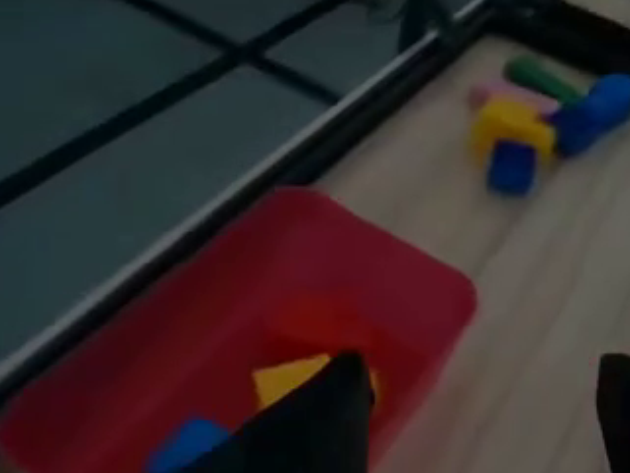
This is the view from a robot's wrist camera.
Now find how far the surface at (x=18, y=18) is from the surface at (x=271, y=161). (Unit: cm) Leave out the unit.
206
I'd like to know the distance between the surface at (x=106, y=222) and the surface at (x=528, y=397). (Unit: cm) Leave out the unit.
141
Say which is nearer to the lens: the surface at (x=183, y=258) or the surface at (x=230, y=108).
surface at (x=183, y=258)
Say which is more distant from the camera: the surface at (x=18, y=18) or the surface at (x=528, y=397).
surface at (x=18, y=18)
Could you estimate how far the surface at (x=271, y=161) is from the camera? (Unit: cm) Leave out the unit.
44
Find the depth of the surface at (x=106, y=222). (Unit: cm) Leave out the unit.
161
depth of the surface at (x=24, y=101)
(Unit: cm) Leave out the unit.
192
